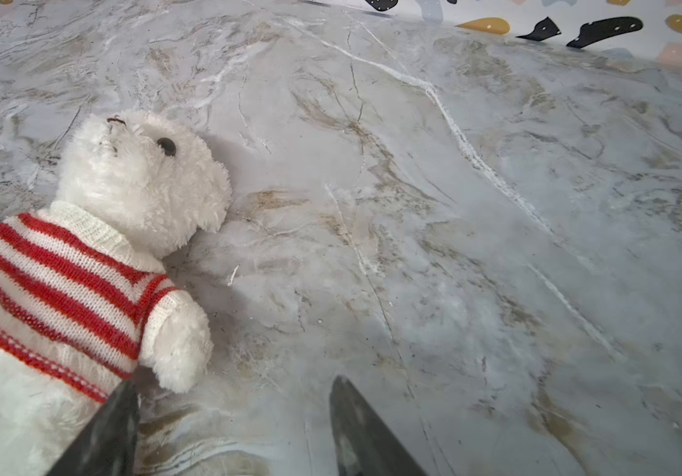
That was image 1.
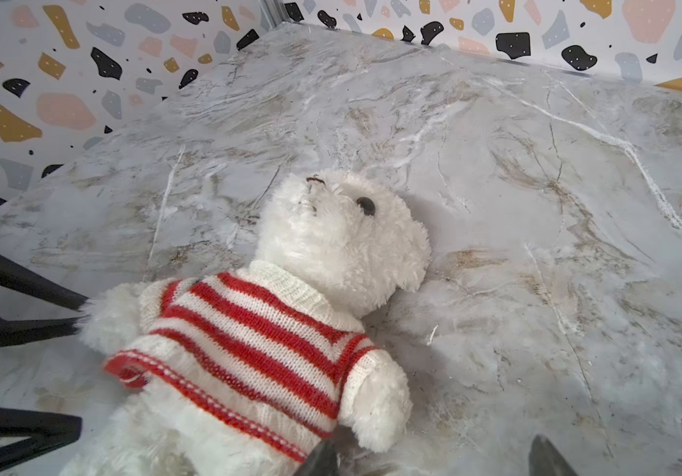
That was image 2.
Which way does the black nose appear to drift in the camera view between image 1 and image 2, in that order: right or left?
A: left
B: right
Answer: B
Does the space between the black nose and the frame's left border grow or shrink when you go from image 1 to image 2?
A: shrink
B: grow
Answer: B
